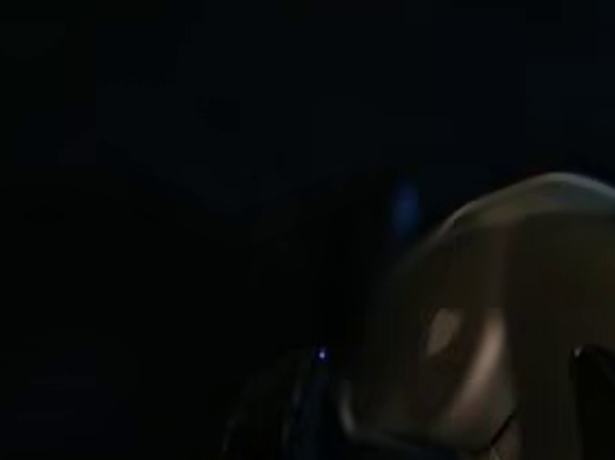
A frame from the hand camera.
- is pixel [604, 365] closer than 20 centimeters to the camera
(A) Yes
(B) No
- A
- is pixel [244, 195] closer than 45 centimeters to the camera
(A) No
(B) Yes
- A
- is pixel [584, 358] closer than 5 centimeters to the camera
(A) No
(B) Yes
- A
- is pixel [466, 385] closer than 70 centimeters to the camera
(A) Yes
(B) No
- A
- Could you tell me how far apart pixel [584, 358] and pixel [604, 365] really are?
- 0.6 centimeters
